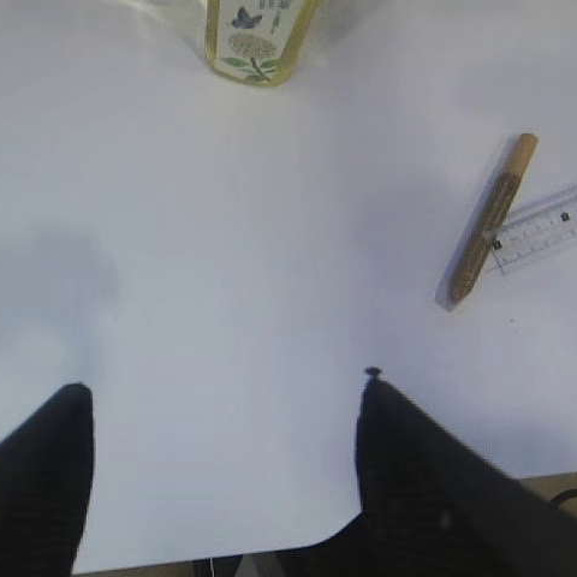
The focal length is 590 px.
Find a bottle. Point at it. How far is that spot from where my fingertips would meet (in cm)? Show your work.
Where the fingertips would meet: at (224, 424), depth: about 12.0 cm
Bottle: at (261, 42), depth: about 34.1 cm
Forward = object depth - fingertip depth = 34.1 - 12.0 = 22.1 cm
Right of the fingertips: about 2.5 cm
Down from the fingertips: about -16.2 cm
Straight-line distance = sqrt(forward^2 + right^2 + down^2) = sqrt(22.1^2 + 2.5^2 + (-16.2)^2) = 27.5 cm
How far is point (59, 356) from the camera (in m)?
0.361
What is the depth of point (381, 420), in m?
0.103
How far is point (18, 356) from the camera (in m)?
0.360
